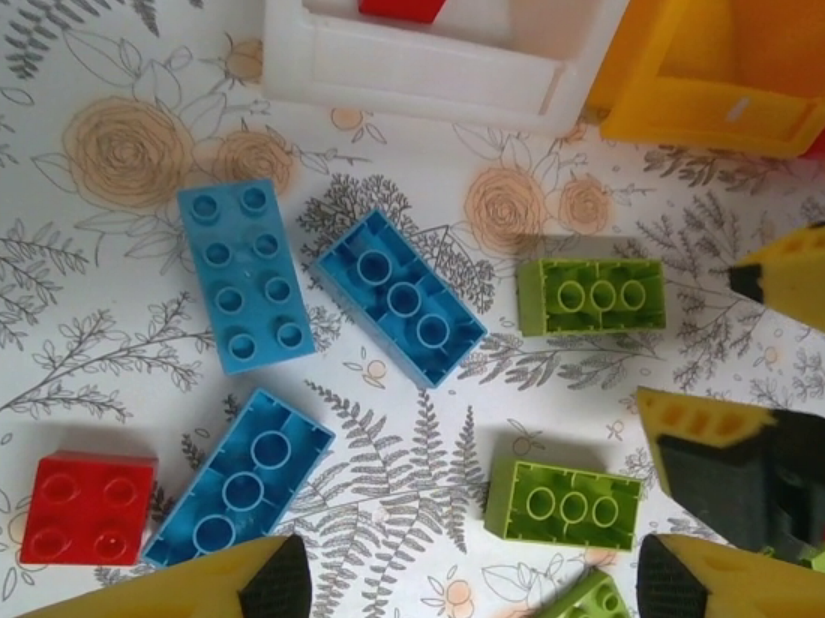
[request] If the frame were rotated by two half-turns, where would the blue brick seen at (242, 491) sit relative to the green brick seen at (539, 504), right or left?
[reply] Left.
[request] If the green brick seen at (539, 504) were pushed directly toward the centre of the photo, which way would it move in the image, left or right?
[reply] Left.
